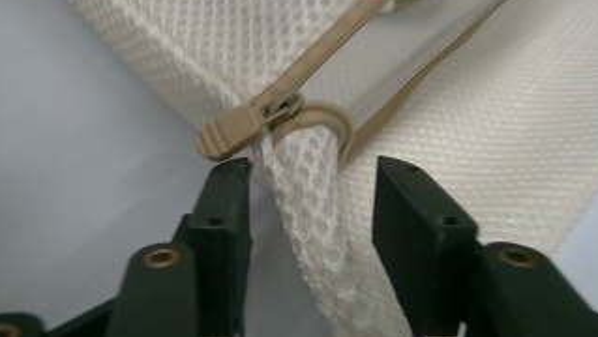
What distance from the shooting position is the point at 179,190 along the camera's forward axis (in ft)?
0.433

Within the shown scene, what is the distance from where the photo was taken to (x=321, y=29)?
98 millimetres

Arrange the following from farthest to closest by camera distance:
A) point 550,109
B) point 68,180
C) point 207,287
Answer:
point 550,109 > point 68,180 > point 207,287

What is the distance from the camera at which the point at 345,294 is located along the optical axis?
8.9 cm

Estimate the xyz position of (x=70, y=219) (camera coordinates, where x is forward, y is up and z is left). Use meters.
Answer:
(0.121, -0.016, 0.071)

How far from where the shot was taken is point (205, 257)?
0.235 feet

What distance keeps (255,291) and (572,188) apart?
0.123m

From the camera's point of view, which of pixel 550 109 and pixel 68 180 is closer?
pixel 68 180

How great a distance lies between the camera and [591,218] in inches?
6.35

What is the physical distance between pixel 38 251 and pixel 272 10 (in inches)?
3.87

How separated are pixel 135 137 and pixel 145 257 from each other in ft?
0.275

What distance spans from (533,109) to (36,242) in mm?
190

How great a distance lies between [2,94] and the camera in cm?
13.9

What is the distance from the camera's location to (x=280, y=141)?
0.295 ft

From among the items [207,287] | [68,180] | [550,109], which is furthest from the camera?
[550,109]

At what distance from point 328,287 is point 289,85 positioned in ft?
0.147

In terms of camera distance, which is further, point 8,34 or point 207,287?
point 8,34

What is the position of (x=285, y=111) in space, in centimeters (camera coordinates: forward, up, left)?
(8.9, 1.3, 0.3)

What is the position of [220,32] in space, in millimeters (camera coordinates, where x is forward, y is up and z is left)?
(99, 34, 20)

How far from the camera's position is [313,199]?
0.089 meters

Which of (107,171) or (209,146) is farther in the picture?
(107,171)

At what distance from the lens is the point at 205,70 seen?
0.312 feet
